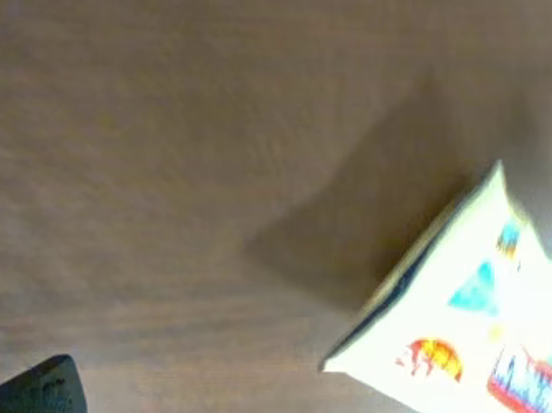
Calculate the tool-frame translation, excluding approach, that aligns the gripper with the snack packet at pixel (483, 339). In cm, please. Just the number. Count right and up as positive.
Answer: [+6.8, -11.5]
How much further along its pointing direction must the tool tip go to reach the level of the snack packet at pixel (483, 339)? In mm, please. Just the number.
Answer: 142
